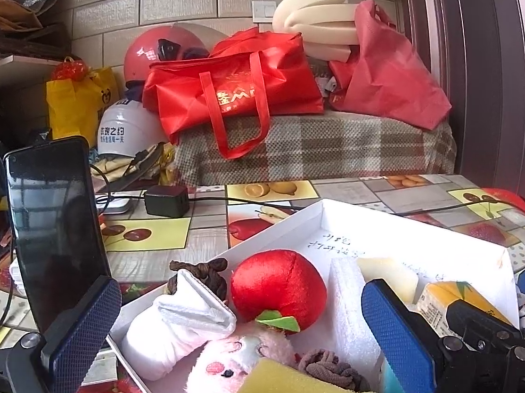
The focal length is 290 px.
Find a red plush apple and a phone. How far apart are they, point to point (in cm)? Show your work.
Red plush apple: pixel (278, 290), depth ~ 17.7 cm
Phone: pixel (56, 233), depth ~ 17.7 cm
Offset across the image ~ 15.8 cm
Depth offset = 17.7 - 17.7 = 0.0 cm
Straight-line distance = sqrt(offset across the image**2 + depth offset**2) = sqrt(15.8**2 + 0.0**2) = 15.8 cm
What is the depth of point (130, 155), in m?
0.71
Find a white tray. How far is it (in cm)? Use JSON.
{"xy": [410, 224], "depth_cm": 28.8}
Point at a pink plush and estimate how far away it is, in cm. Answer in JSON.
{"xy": [231, 370], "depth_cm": 13.3}
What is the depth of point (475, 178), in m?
0.64
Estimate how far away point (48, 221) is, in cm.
17.5
